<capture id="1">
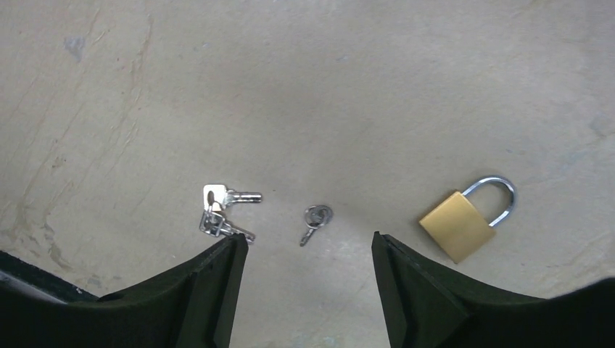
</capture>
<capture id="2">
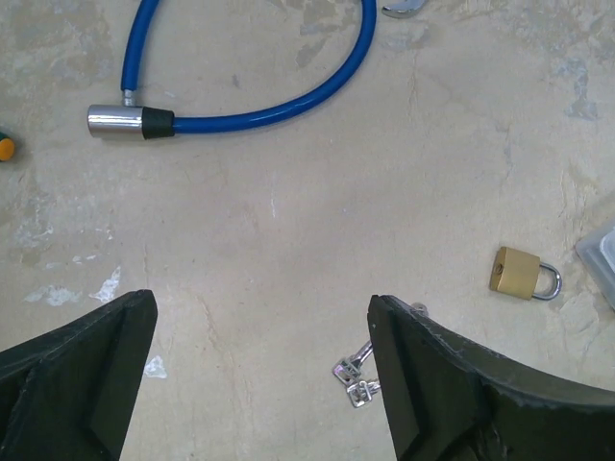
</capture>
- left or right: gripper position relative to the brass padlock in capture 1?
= left
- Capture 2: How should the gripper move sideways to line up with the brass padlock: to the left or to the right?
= right
